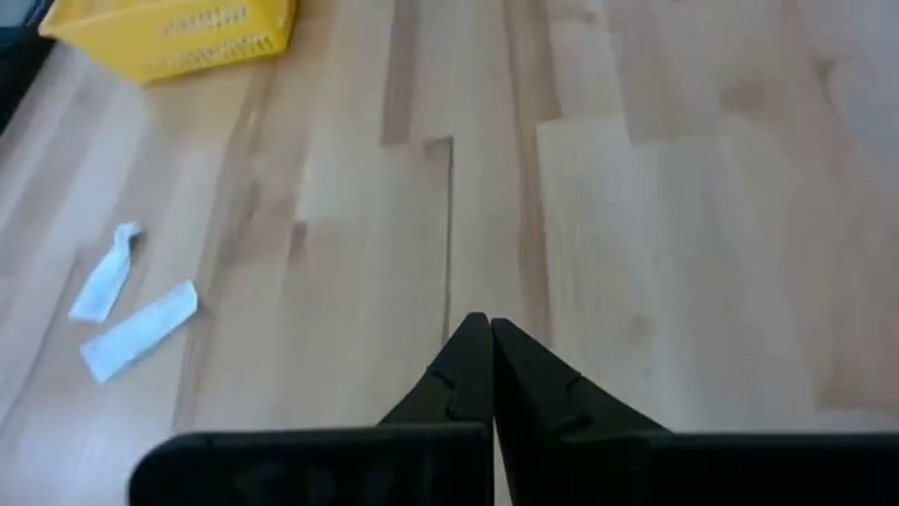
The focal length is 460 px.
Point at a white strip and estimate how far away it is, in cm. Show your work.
Pixel: (120, 346)
Edges: (88, 366), (197, 299)
Size in the image = √((197 - 88)² + (366 - 299)²) = 128 px
True size ≈ 6.5 cm
Depth = focal length · true size / size in the image = 460 · 6.5 / 128 = 23.4 cm
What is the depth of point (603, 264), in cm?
19.4
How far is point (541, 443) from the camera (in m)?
0.066
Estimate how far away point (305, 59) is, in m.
0.303
